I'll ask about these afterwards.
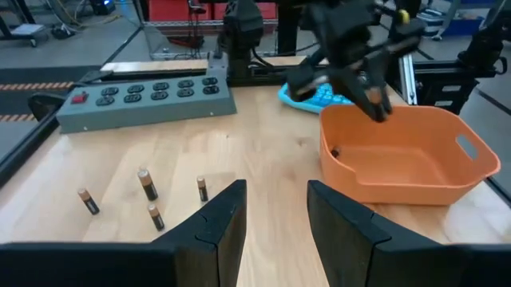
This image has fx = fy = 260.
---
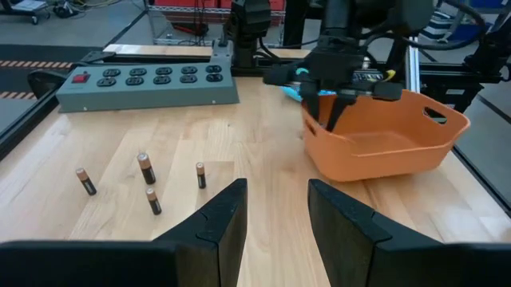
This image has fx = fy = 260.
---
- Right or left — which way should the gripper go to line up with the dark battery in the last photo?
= left
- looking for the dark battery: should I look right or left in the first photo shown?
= left
